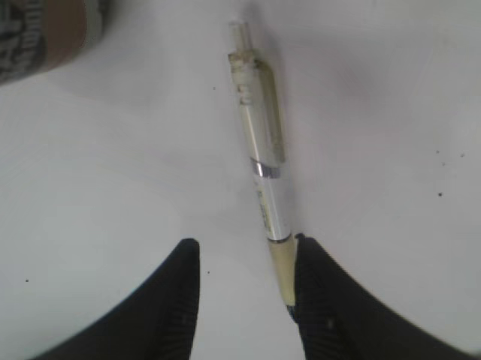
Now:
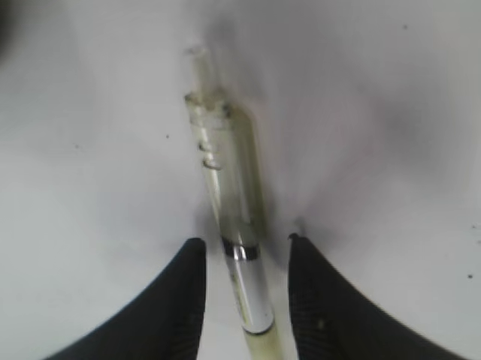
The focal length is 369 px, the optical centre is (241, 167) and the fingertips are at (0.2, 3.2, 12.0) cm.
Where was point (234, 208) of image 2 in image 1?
[261, 136]
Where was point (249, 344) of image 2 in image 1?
[271, 252]
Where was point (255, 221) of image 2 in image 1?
[276, 149]
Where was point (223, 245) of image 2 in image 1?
[251, 165]
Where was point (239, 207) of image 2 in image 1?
[265, 135]
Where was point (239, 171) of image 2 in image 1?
[265, 106]
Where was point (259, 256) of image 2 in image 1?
[279, 177]
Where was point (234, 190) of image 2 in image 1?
[261, 121]
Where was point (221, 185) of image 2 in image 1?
[252, 117]
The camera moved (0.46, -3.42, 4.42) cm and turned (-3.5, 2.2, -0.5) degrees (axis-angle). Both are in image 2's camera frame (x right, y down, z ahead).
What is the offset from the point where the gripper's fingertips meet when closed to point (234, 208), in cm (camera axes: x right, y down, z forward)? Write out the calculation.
Match in image 1: (261, 136)
Lens distortion: small
Corrected for the turn = (261, 136) rotated by (3.5, -2.2, 0.5) degrees = (247, 113)
Parallax in y = 113 - 208 = -95 px
Pixels from centre = 113 - 167 = -54 px
Depth = (focal length * move down - pixels from centre * move ahead) / parallax = (369 * (-3.42) - (-54) * 4.42) / (-95) = (-1261.98 - (-238.68)) / (-95) = -1023.3 / (-95) = 10.8 cm
Right of the camera = (x - centre x) * depth / focal length = (234 - 241) * 10.8 / 369 = -0.2 cm
Down from the camera = (y - centre y) * depth / focal length = (208 - 167) * 10.8 / 369 = 1.2 cm
Offset = (right, down, depth) - fingertips = (-0.2, 1.2, 10.8) - (0.2, 3.2, 12.0) = (-0.4, -2.0, -1.2) cm
Between the fingers? no
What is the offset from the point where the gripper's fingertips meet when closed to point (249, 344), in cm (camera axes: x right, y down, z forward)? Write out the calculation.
Match in image 1: (271, 252)
Lens distortion: small
Corrected for the turn = (271, 252) rotated by (3.5, -2.2, 0.5) degrees = (256, 229)
Parallax in y = 229 - 344 = -115 px
Pixels from centre = 229 - 167 = 62 px
Depth = (focal length * move down - pixels from centre * move ahead) / parallax = (369 * (-3.42) - 62 * 4.42) / (-115) = (-1261.98 - 274.04) / (-115) = -1536.02 / (-115) = 13.4 cm
Right of the camera = (x - centre x) * depth / focal length = (249 - 241) * 13.4 / 369 = 0.3 cm
Down from the camera = (y - centre y) * depth / focal length = (344 - 167) * 13.4 / 369 = 6.4 cm
Offset = (right, down, depth) - fingertips = (0.3, 6.4, 13.4) - (0.2, 3.2, 12.0) = (0.1, 3.2, 1.4) cm
Between the fingers? no
